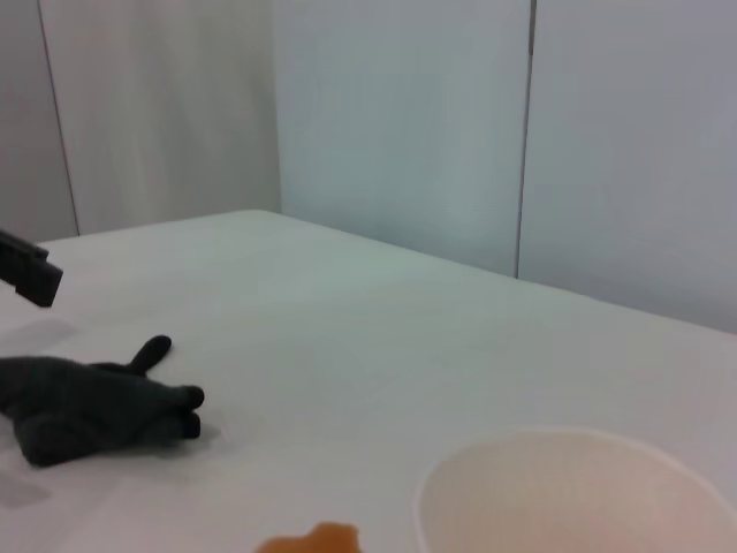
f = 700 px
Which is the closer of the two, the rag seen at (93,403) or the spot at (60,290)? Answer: rag seen at (93,403)
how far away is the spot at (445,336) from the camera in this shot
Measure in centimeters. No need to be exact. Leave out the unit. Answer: 46
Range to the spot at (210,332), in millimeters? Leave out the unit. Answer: 479
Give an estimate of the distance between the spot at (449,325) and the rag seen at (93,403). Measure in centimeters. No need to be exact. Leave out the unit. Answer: 24
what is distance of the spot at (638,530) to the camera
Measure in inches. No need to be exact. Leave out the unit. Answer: 11
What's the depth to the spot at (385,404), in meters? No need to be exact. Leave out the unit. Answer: 0.37
